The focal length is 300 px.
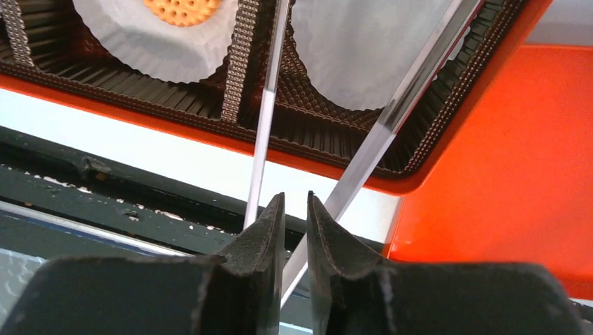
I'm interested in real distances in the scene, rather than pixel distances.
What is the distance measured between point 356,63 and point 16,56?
17.3 cm

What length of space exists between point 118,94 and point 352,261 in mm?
145

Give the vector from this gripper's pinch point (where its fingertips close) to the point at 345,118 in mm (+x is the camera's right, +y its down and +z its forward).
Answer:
(31, -48, 41)

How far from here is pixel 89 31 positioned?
17.2 cm

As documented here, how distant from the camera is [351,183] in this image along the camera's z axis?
0.441 feet

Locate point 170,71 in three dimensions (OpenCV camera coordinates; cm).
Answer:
(-7.3, -5.5, 17.0)

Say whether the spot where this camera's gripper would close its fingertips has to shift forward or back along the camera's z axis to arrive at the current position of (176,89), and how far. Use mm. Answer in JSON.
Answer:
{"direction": "forward", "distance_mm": 20}

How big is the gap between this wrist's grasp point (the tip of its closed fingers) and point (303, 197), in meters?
0.095

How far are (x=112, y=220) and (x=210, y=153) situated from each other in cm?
12.7

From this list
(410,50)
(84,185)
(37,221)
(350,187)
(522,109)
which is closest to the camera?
(350,187)

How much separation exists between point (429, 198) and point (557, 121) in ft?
0.304

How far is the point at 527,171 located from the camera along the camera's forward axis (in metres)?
0.212

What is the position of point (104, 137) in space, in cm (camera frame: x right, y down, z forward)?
(-14.6, -2.2, 22.4)

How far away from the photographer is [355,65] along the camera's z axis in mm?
172

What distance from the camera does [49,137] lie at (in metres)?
0.228

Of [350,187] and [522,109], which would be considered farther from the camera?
[522,109]

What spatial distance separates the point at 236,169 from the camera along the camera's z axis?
23.3 centimetres

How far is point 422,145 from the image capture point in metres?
0.157

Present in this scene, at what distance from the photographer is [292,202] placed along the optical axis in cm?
24.8

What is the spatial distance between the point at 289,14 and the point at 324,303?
14.5 cm

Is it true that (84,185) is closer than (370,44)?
No

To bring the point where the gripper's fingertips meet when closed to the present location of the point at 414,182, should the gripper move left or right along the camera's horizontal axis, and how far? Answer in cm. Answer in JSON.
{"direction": "right", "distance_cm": 6.3}

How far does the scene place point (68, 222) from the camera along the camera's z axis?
0.278m

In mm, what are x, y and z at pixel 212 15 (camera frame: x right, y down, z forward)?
(-45, -81, 158)

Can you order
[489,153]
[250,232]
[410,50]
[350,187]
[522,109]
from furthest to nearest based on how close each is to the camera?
[489,153], [522,109], [410,50], [350,187], [250,232]

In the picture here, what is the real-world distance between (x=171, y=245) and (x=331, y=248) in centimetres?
24.8

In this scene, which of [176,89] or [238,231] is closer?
[176,89]
